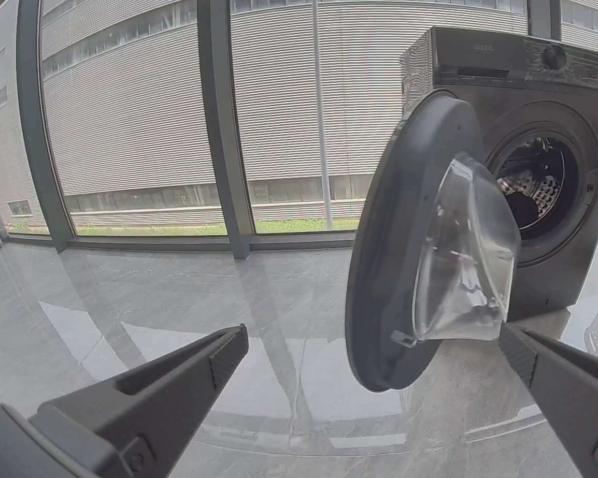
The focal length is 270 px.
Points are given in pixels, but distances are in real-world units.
distance the spot at pixel (x=549, y=51) and the spot at pixel (x=516, y=403)

0.844 m

distance the spot at pixel (x=271, y=430) and the spot at pixel (x=191, y=6)

1.599 m

distance the spot at pixel (x=310, y=290) and the spot at pixel (x=195, y=58)

1.152 m

Give me the depth of the spot at pixel (x=195, y=58).

1.074 m

Report the depth value at the spot at pixel (x=310, y=290).

1.066 m

Report the depth difference of the spot at pixel (x=357, y=199) with respect to the spot at pixel (x=549, y=51).

0.944 m

Work out how far the spot at pixel (x=516, y=403) is from the camera's viewpoint.

0.482 m

